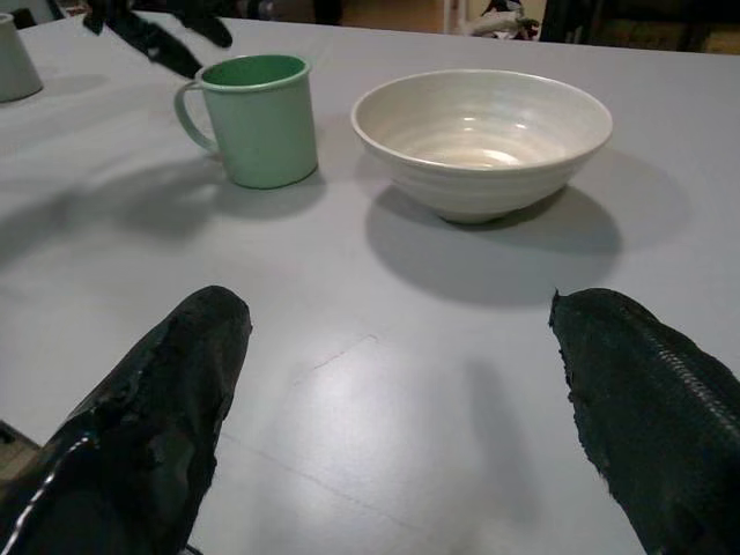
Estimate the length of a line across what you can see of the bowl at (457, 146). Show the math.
True span ≈ 13.4 cm
Opposite edges: (365, 146), (601, 146)
Span in pixels = 601 − 365 = 236 px
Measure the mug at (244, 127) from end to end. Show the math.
True span ≈ 10.7 cm
Opposite edges: (239, 56), (250, 188)
Span in pixels = √((250 − 239)² + (188 − 56)²) = 132 px
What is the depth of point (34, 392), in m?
0.234
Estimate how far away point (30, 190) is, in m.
0.393
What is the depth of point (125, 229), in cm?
34.0
